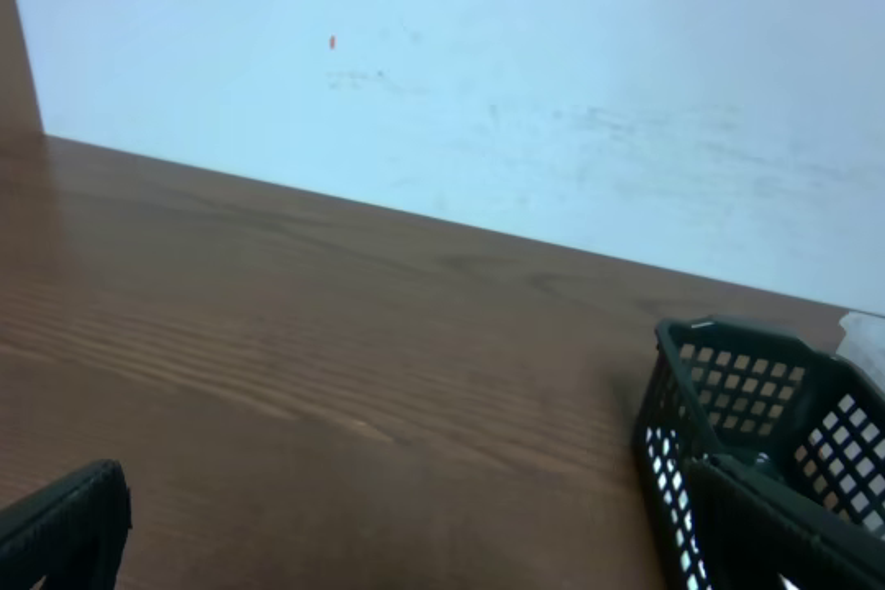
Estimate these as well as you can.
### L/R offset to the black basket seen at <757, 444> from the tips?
0.22 meters right or so.

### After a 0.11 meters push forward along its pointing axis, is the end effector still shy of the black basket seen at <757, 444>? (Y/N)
Y

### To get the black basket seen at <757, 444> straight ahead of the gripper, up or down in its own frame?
Move the gripper down.

